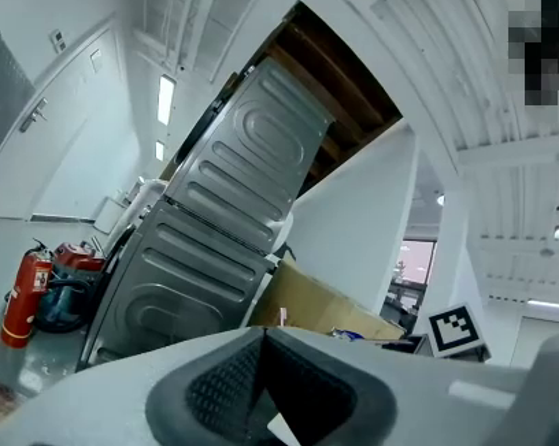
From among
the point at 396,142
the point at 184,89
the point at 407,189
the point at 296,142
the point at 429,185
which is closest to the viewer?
the point at 296,142

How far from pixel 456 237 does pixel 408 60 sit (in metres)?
1.616

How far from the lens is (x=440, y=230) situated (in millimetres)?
1867

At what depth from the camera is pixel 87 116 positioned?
5.515 ft

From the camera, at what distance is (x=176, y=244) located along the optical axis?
652 millimetres

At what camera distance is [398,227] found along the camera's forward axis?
1.360 meters

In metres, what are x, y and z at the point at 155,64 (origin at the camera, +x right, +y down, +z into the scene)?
(-1.424, -1.890, 1.844)

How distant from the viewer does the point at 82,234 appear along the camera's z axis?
2.921m

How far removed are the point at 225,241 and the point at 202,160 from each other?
1.014ft

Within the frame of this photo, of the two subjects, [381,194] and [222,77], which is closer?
[381,194]

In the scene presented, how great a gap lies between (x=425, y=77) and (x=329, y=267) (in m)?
1.605

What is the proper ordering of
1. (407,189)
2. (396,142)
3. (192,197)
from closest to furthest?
(192,197), (407,189), (396,142)

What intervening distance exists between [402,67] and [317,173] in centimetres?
124.4

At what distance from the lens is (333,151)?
1.999 meters

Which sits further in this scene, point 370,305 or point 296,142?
point 370,305

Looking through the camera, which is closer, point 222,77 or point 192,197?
point 192,197

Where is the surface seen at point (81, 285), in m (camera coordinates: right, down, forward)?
(-0.992, 0.315, 0.756)

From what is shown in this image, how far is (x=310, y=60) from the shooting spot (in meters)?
1.436

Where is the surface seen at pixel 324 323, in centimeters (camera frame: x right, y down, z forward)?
(17.2, 38.0, 73.0)

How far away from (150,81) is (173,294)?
3179 mm

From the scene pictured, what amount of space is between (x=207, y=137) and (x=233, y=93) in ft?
0.799

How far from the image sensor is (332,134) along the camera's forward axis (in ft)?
6.345

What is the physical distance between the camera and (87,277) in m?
0.810
